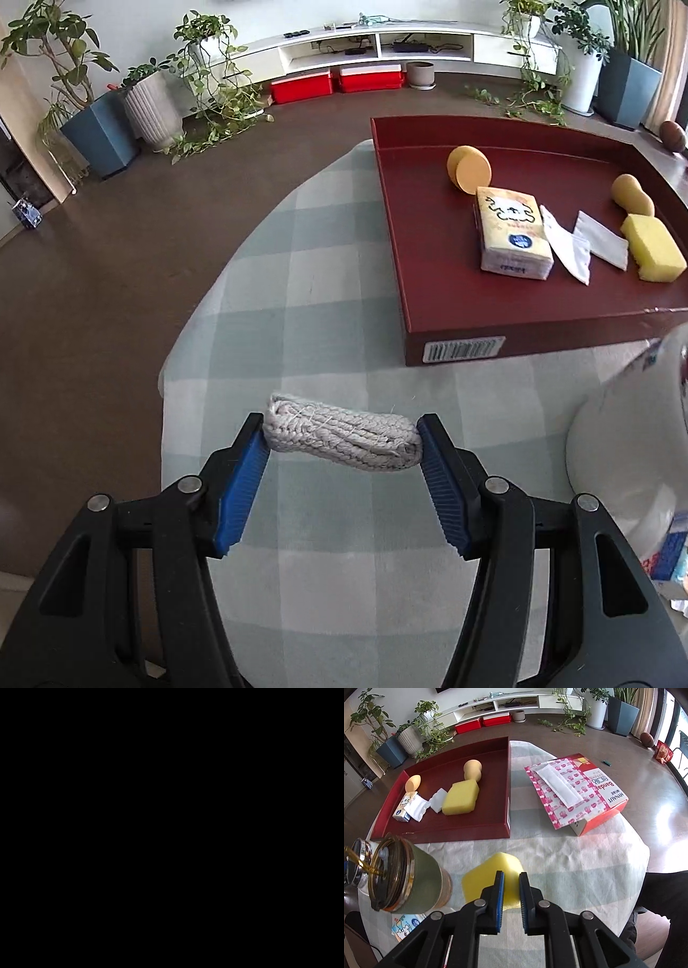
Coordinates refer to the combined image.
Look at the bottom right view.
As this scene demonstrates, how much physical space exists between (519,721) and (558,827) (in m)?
1.869

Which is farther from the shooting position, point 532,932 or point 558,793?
point 558,793

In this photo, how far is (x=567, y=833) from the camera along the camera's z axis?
0.678ft

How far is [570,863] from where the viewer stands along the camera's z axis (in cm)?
18.5

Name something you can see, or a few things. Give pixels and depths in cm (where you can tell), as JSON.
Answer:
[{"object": "cup", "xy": [416, 878], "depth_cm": 10.9}, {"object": "sponge", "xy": [493, 878]}]

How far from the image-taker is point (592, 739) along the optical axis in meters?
1.153

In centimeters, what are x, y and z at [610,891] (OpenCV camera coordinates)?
(13.6, 8.6, 15.6)

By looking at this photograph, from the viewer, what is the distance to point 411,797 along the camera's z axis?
26.9 cm

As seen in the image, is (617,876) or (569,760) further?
(569,760)

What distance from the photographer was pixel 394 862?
0.101m

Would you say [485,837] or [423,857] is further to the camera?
[485,837]

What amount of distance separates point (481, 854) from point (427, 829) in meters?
0.137

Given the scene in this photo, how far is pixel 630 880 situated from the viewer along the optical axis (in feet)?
0.515

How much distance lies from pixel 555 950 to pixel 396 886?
0.134m

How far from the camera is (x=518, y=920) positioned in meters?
0.157

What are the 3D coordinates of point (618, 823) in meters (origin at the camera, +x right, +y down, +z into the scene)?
(0.180, -0.012, 0.205)

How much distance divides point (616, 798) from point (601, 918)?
17.2 cm

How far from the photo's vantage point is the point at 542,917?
0.067 meters
